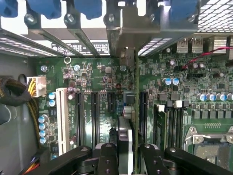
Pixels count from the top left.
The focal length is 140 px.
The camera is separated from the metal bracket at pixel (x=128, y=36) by 8.4 cm.
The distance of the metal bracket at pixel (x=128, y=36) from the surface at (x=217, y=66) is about 16.0 cm.
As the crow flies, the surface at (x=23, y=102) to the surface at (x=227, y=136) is 24.8 cm.
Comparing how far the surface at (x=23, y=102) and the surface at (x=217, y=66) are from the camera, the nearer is the surface at (x=23, y=102).
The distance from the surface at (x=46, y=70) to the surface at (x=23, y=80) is 2.8 cm.
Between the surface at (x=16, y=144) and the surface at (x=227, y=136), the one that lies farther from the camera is the surface at (x=227, y=136).
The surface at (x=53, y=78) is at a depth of 18.1 cm.
